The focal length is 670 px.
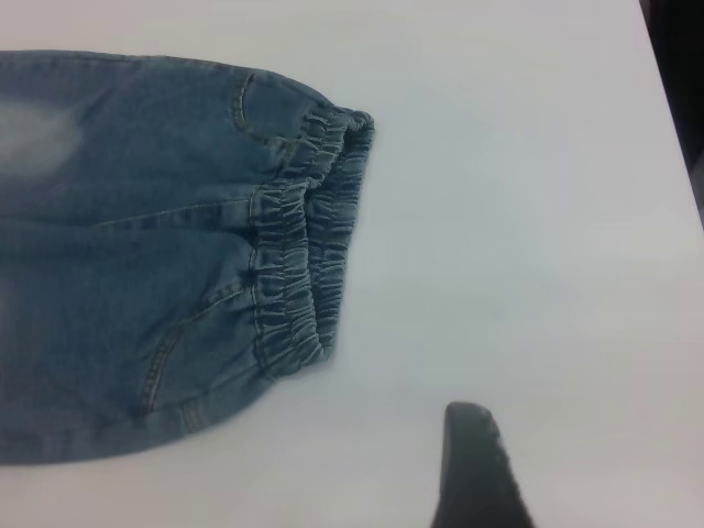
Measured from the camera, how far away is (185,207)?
514mm

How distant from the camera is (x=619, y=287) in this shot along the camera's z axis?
452mm

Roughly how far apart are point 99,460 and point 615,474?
12.47 inches

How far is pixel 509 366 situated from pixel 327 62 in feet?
1.029

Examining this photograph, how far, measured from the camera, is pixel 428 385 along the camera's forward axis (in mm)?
432

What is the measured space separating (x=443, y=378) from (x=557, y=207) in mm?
158

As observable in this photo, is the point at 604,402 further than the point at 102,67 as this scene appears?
No

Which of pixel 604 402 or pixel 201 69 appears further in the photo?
pixel 201 69

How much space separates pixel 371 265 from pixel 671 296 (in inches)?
7.90

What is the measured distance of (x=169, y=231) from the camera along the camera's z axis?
20.16 inches

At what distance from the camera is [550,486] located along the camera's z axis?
39.1 cm

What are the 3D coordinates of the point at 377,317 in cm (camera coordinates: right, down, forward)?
(2.2, 3.3, 46.1)

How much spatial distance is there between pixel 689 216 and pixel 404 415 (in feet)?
0.810

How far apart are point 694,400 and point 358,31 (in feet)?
1.781

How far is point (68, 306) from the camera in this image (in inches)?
19.52

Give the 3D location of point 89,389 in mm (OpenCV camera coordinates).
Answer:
(-174, 81, 457)

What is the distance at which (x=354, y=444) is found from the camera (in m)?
0.419

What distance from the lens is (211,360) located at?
454mm

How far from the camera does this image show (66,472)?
1.418 feet

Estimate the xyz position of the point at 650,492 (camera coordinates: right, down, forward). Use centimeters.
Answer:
(17.3, 12.6, 38.3)
